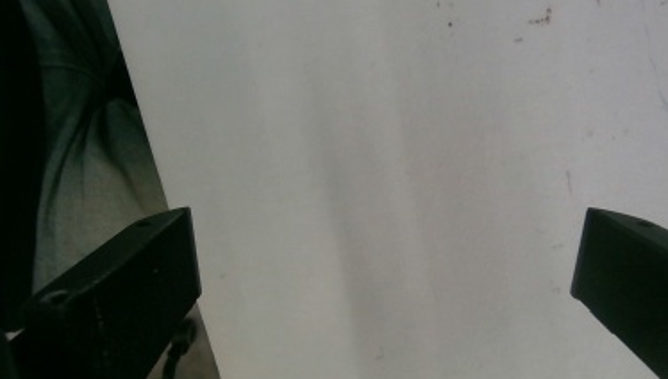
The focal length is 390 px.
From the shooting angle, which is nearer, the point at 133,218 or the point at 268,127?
the point at 268,127

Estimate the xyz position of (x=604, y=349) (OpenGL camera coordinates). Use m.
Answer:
(0.171, -0.101, -0.236)

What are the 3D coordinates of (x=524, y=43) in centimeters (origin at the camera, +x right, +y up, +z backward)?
(11.1, 8.5, -22.3)

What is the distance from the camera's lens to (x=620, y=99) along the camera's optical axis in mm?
224

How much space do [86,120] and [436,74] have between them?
0.311 metres

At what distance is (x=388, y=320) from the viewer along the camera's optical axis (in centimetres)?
23.7

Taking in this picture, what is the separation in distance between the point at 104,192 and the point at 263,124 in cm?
18.0

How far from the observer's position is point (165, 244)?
82 mm

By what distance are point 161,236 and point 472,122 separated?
7.62 inches

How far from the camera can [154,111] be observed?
229mm

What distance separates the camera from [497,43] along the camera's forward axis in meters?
0.223

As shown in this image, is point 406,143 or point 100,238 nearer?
point 406,143

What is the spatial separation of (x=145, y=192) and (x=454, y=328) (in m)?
0.261

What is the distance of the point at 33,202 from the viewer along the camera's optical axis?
324 millimetres

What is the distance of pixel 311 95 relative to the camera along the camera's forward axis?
22.7 cm

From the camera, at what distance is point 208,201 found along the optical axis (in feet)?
0.765

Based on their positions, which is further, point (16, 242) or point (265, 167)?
point (16, 242)

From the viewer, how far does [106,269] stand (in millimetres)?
67

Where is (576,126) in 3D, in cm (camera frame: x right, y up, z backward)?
(14.4, 3.8, -22.6)

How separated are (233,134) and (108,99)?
232mm

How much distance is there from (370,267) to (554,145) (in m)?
0.132
